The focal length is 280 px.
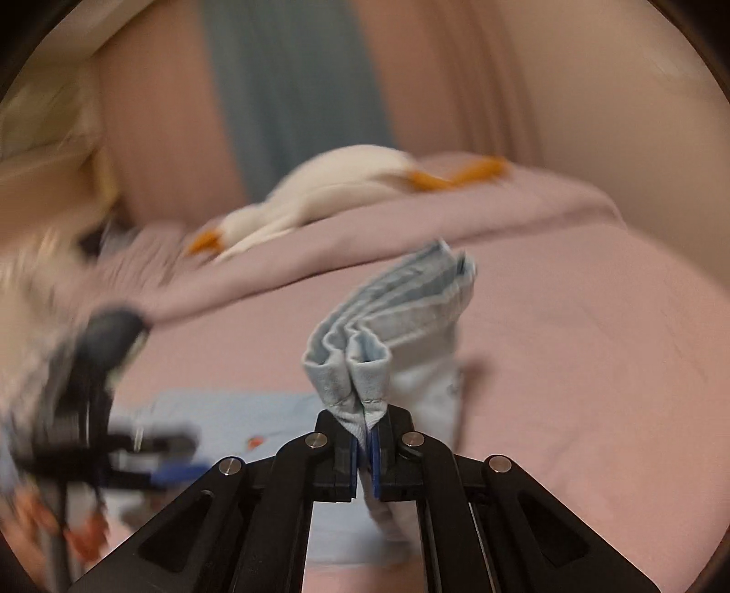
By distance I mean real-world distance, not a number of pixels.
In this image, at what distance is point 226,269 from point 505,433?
603 millimetres

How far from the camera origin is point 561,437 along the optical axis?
0.534ft

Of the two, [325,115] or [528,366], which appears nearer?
[528,366]

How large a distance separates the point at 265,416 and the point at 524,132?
4.970 feet

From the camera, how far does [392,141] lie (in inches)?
43.29

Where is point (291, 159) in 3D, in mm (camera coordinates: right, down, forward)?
(-344, -698, 1136)

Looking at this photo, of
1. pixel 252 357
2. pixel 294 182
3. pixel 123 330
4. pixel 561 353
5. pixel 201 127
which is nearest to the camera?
pixel 561 353

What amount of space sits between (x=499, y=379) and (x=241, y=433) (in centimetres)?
26.6

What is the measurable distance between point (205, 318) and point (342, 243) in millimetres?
354

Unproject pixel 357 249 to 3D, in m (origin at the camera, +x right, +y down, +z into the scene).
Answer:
(-0.017, -0.113, 0.510)

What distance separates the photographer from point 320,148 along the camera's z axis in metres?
1.12

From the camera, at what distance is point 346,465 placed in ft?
0.25

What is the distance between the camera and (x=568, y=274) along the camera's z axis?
33.1cm

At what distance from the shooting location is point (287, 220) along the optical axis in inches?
25.82

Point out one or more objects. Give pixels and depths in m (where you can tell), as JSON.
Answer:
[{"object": "bed", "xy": [570, 365], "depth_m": 0.210}, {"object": "pants", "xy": [365, 365]}, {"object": "white plush goose", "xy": [329, 192], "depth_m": 0.634}]

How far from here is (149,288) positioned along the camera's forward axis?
70.3 cm

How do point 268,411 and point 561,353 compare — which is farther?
point 268,411

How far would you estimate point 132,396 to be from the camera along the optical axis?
0.37m
